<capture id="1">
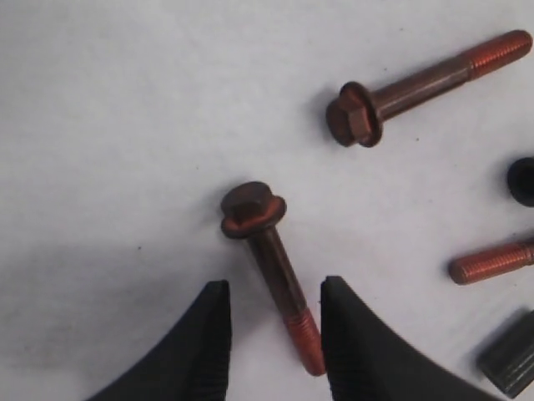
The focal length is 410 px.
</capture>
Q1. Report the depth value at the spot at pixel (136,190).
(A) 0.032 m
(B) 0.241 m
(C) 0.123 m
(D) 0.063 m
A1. C

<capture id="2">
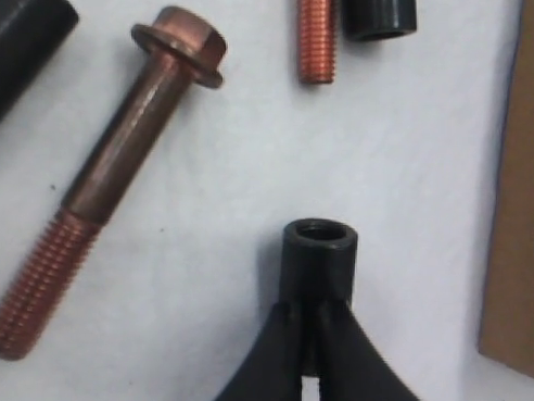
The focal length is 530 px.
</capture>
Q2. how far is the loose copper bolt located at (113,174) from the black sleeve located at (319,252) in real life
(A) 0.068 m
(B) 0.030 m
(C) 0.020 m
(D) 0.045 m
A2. D

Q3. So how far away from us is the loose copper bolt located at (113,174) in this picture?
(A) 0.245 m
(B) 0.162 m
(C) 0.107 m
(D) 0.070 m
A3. C

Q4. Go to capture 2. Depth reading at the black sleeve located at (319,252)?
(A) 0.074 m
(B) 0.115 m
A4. B

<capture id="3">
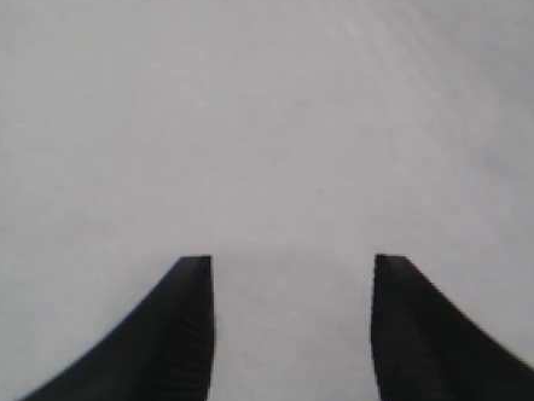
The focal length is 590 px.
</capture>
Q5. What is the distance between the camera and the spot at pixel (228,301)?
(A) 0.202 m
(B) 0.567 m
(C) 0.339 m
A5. A

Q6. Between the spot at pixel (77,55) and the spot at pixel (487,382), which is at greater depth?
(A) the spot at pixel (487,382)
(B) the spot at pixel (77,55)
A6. B

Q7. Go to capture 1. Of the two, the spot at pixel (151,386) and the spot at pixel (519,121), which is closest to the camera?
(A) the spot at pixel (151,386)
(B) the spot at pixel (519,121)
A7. A

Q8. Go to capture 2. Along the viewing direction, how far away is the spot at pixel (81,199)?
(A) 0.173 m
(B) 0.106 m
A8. B

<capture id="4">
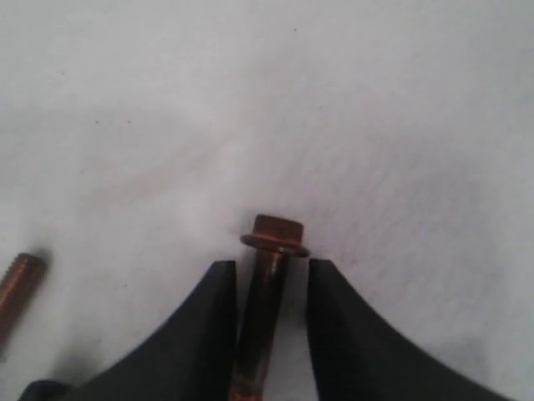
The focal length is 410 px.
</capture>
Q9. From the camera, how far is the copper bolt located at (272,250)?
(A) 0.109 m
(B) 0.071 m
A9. A

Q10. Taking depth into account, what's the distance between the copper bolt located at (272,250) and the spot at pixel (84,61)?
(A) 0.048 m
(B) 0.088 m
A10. B

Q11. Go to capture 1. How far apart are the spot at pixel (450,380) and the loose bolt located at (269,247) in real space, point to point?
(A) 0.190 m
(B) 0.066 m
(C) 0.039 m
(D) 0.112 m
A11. B

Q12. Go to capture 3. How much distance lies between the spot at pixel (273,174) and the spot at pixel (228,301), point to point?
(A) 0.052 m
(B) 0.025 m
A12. A

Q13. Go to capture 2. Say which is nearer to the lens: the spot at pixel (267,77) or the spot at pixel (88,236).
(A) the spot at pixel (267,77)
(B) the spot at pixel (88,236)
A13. B

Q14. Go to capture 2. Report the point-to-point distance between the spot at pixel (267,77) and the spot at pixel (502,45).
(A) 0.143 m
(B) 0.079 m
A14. B

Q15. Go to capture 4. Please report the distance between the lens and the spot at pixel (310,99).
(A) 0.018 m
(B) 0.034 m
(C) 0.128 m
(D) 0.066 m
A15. C

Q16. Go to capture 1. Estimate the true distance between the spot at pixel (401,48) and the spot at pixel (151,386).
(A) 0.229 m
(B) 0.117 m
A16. B

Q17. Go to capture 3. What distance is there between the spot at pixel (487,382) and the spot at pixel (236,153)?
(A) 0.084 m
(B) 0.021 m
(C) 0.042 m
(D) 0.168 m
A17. D

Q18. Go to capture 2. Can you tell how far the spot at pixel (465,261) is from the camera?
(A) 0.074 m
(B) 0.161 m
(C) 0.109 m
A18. B

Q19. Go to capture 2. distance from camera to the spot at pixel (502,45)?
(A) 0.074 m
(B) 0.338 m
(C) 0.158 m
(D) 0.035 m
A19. C

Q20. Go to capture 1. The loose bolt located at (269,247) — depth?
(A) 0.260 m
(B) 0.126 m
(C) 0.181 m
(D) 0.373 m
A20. B

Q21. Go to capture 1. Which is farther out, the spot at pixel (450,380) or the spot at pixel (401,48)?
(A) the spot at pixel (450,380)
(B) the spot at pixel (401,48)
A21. B

